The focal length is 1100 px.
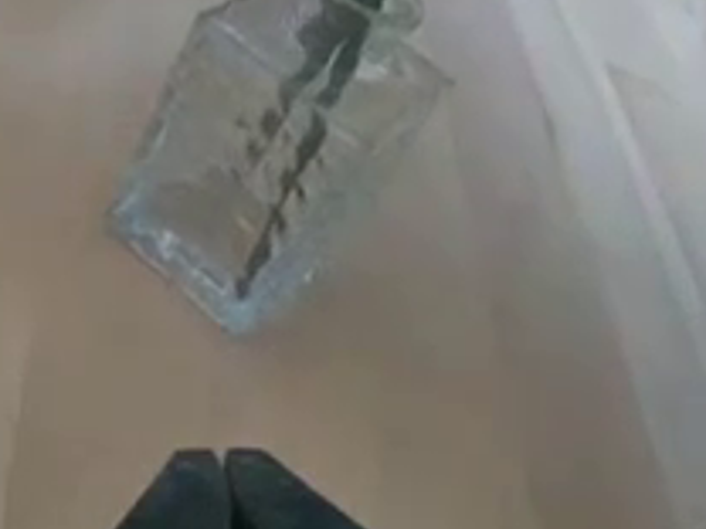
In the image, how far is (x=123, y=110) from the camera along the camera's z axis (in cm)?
33.1

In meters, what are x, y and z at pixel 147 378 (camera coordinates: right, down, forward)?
(-0.050, 0.028, 0.263)

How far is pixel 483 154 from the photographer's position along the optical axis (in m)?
0.417

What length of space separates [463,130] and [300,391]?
0.544ft

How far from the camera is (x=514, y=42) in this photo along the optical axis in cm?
49.3

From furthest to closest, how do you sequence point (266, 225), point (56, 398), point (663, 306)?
point (663, 306) → point (266, 225) → point (56, 398)

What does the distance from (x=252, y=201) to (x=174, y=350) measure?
0.042 meters

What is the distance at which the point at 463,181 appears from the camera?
1.309 feet

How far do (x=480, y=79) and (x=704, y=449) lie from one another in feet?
0.560

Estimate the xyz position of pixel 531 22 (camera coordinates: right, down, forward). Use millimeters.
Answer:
(73, -105, 517)

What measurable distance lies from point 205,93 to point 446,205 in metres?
0.138

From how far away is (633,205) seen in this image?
0.446m

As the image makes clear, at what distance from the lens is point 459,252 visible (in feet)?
1.204

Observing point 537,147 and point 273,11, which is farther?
point 537,147

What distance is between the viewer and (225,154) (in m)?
0.269

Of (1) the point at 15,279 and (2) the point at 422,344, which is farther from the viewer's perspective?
(2) the point at 422,344

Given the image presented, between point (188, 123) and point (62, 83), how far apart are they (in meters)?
0.078

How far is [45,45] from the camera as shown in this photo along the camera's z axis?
334mm

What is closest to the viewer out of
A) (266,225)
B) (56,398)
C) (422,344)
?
(56,398)

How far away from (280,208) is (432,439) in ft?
0.250

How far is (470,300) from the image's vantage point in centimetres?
35.3

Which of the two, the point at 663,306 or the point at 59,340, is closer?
the point at 59,340

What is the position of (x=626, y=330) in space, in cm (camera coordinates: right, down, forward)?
(8.5, 2.2, 38.3)
